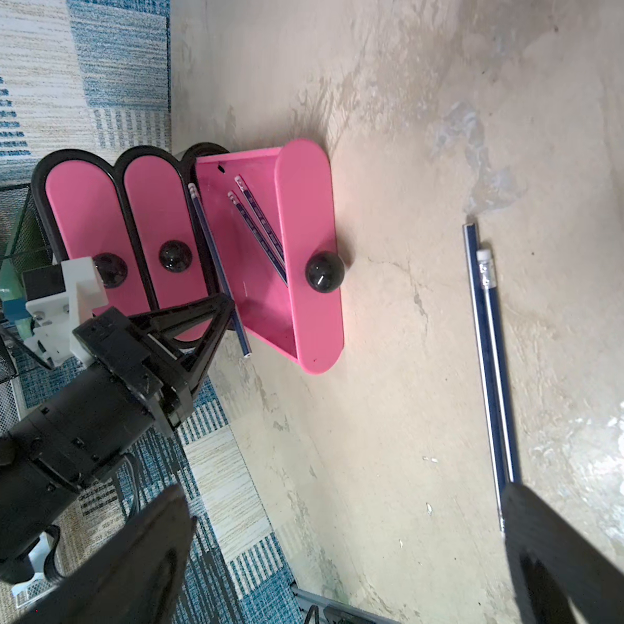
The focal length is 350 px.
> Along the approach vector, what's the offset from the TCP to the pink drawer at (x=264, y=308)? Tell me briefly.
0.311 m.
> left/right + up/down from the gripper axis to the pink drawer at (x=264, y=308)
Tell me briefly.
Go 0.099 m to the left and 0.098 m down.
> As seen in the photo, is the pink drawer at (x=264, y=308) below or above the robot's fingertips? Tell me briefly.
The pink drawer at (x=264, y=308) appears above the robot's fingertips in the photo.
